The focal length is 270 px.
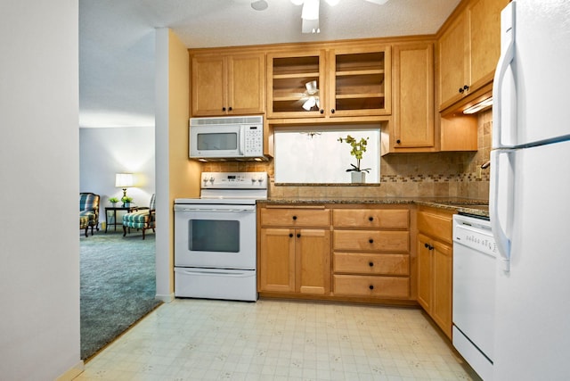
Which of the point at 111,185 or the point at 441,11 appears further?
the point at 111,185

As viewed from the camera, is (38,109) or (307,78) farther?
(307,78)

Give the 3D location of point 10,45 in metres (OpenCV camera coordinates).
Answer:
(-1.15, -0.61, 1.14)

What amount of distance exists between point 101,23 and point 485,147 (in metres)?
3.42

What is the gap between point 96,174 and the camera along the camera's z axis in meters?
6.41

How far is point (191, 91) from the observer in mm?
2746

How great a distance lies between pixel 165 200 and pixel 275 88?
158 centimetres

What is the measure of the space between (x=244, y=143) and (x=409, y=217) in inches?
63.1

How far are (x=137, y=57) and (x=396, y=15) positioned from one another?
269cm

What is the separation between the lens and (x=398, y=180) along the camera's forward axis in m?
2.80

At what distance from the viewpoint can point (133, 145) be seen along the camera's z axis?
6.38m

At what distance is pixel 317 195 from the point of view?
115 inches

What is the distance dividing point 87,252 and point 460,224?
4839mm

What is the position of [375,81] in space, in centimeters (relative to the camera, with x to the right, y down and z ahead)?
(90, -109, 273)

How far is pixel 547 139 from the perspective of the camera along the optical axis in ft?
2.59

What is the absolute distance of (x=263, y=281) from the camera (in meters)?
2.41

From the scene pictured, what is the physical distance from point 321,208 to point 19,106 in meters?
1.94

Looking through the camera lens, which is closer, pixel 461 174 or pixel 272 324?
pixel 272 324

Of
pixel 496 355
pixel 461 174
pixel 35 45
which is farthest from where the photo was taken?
pixel 461 174

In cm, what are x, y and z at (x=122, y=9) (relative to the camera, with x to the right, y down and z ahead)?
(-128, -142, 215)

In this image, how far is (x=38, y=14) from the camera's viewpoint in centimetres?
127

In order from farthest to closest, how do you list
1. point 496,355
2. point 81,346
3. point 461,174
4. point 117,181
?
point 117,181 → point 461,174 → point 81,346 → point 496,355

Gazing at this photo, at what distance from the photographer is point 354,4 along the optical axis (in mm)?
2039
